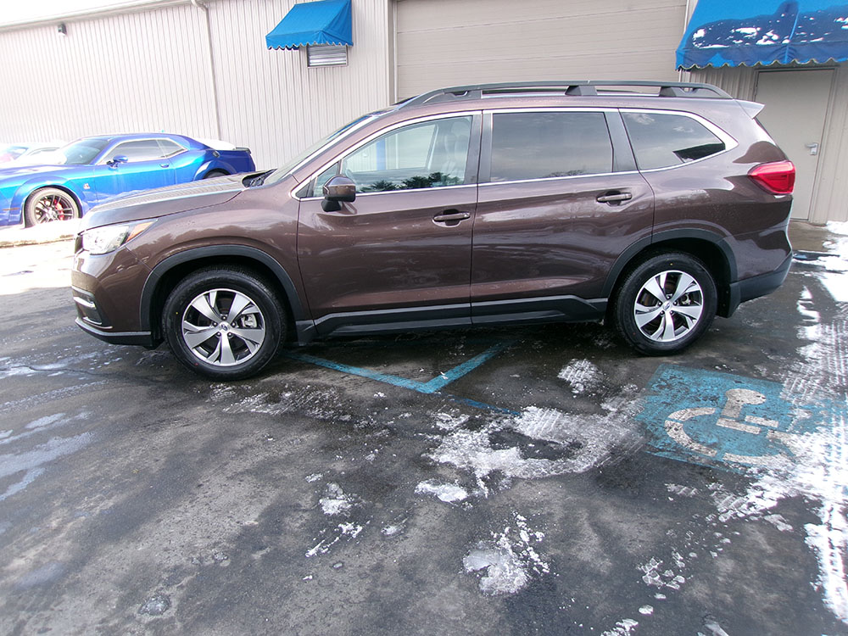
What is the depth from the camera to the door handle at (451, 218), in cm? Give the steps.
Edge pixels: (432, 217), (469, 217)
True size parallel to the image plane ≈ 22.6 cm
Size in pixels = 469 - 432 = 37 px
Focal length ≈ 660 px
Depth = focal length × true size / size in pixels = 660 × 22.6 / 37 = 403.1 cm
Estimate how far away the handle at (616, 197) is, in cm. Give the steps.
Edge pixels: (596, 198), (632, 197)
True size parallel to the image plane ≈ 22.4 cm
Size in pixels = √((632 - 596)² + (198 - 197)²) = 36 px
Depth = focal length × true size / size in pixels = 660 × 22.4 / 36 = 410.7 cm
